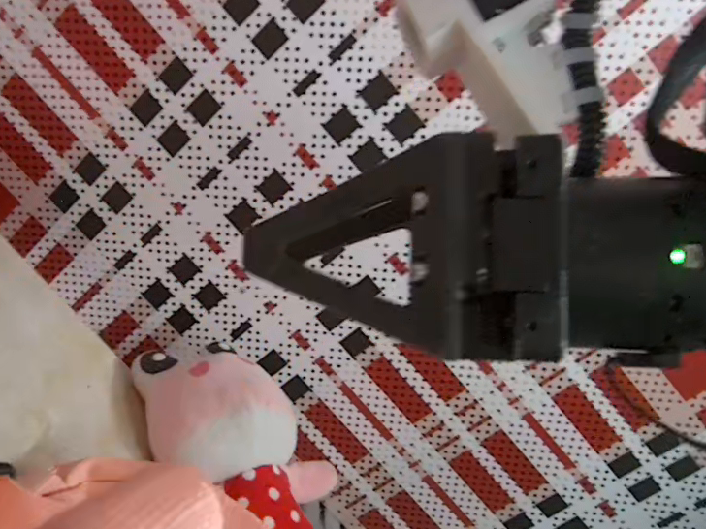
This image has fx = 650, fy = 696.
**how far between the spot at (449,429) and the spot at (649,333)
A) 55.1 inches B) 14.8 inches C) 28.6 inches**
B

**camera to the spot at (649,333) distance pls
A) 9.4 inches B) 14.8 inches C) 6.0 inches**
A

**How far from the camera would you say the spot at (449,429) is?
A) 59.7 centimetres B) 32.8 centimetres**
A

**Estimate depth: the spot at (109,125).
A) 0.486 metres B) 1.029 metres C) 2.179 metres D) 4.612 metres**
A

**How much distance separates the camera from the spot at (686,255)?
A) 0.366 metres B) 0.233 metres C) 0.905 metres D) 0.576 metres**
B

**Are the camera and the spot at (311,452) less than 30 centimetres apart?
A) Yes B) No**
B

